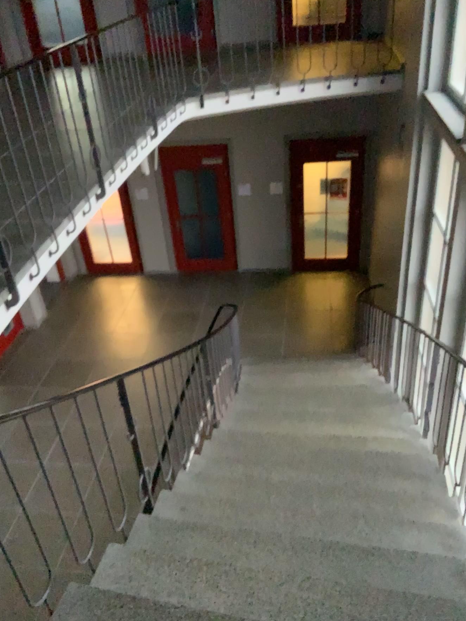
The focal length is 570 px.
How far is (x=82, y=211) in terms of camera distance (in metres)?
3.91

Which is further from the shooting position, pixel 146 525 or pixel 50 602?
pixel 146 525

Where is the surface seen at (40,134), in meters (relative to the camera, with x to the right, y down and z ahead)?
(-1.07, -0.98, 3.12)

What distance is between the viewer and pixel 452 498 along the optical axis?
10.6 ft

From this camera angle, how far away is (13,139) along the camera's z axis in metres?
2.87

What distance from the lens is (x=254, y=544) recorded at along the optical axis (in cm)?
266

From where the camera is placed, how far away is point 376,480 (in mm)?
3497

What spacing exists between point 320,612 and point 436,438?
1.99 meters

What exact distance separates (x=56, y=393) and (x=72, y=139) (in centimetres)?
206

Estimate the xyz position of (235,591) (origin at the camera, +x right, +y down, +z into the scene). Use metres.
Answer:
(0.01, 1.12, 2.27)

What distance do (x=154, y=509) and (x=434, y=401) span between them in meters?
2.07

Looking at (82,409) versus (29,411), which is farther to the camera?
(82,409)

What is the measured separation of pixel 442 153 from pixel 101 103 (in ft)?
8.75

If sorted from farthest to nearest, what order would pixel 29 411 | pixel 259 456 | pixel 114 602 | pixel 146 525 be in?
pixel 259 456 → pixel 146 525 → pixel 114 602 → pixel 29 411

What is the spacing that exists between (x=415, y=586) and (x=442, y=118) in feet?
12.0

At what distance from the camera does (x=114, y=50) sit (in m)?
4.10

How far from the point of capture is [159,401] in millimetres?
3186

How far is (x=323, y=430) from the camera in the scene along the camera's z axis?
4456mm

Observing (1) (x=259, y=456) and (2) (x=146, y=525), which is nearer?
(2) (x=146, y=525)

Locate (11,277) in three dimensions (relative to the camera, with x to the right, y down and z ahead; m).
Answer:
(-1.15, -0.17, 2.92)

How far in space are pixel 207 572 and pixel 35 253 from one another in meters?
1.87

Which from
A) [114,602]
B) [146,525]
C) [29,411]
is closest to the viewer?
[29,411]

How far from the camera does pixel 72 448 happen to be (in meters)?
2.19
